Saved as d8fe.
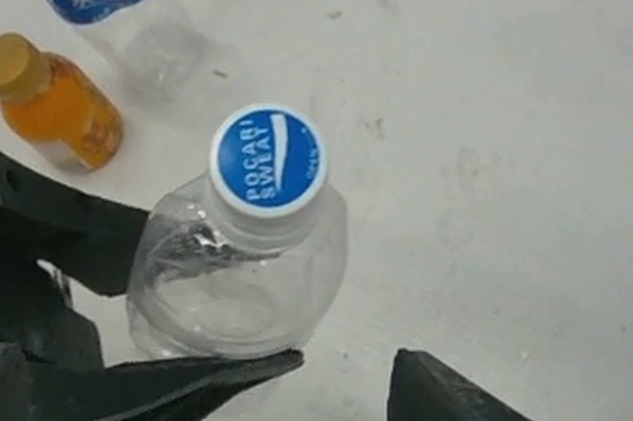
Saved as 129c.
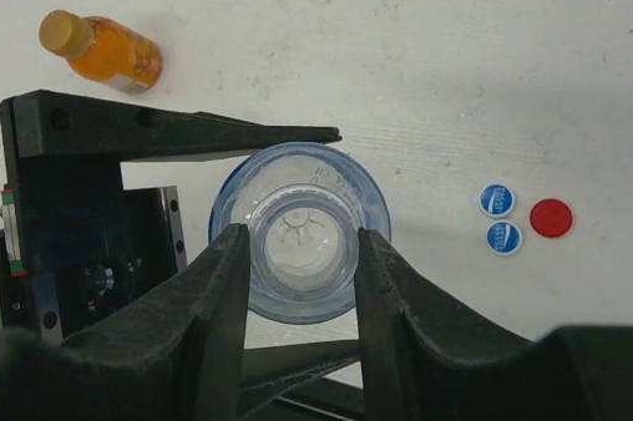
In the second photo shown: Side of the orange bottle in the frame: left.
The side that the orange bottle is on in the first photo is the left.
